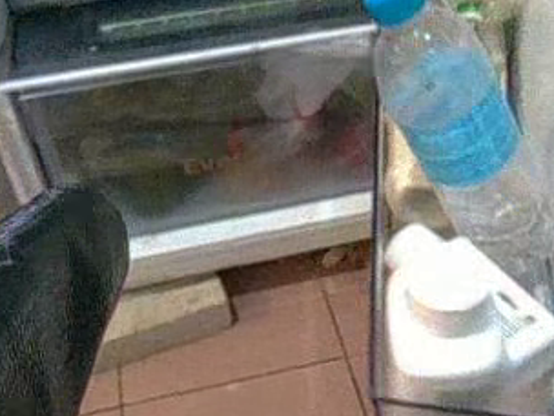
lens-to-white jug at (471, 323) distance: 13.9 inches.
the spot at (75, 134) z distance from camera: 32.1 inches.
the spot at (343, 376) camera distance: 37.2 inches.
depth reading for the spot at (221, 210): 37.4 inches.
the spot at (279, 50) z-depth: 31.0 inches.
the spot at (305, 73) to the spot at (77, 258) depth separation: 28.9 inches.
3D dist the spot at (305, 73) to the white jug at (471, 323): 20.1 inches.
